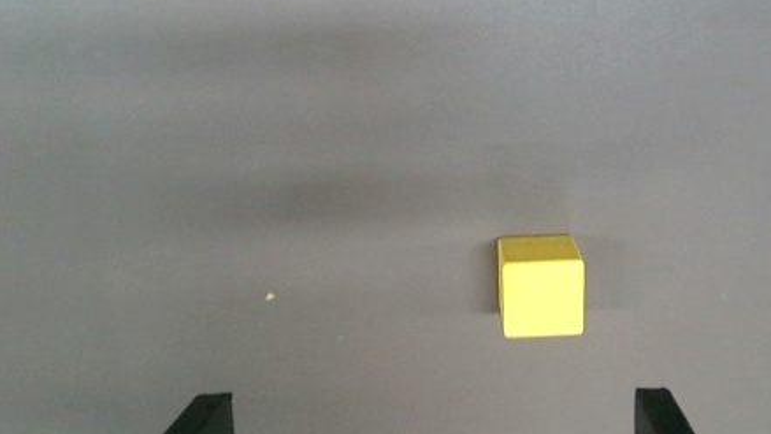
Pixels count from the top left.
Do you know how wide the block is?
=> About 54 millimeters across.
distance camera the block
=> The depth is 416 millimeters.
